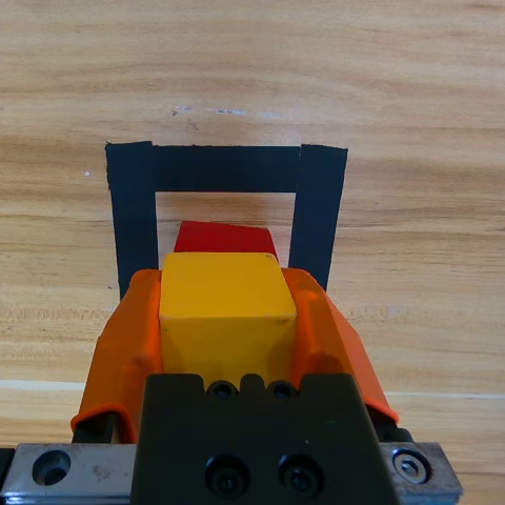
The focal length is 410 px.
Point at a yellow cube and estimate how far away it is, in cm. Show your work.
Location: (227, 312)
Opposite edges: (160, 319), (295, 319)
Size in pixels = 295 - 160 = 135 px
Actual size ≈ 3.8 cm
Depth = focal length × actual size / size in pixels = 410 × 3.8 / 135 = 11.5 cm
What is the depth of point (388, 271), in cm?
19.6
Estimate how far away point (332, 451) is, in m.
0.068
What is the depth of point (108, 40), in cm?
15.9
